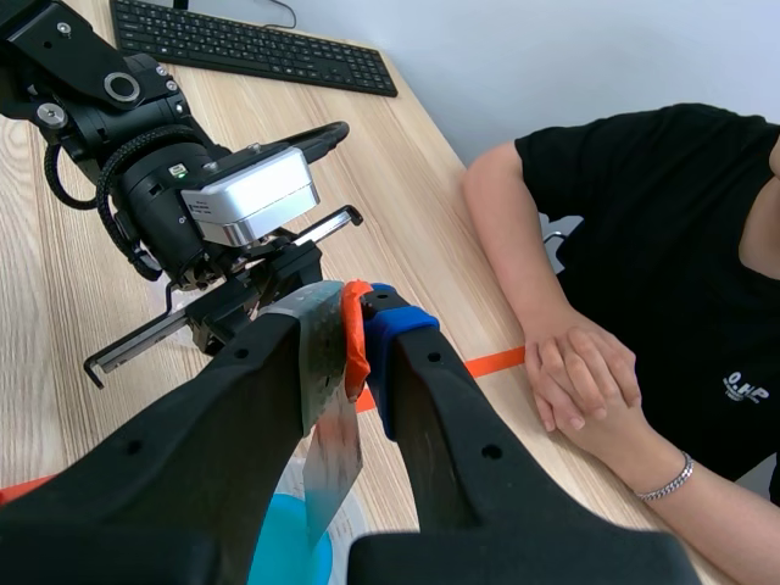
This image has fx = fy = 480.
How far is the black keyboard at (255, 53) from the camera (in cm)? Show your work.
Physical span ≈ 41.1 cm
Edge pixels: (114, 24), (392, 81)
Span in pixels = √((392 - 114)² + (81 - 24)²) = 284 px
Distance from the camera = focal length · physical span / span in pixels = 480 · 41.1 / 284 = 69.5 cm
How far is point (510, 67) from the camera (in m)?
0.83
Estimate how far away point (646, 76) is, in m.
0.76
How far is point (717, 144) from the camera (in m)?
0.53
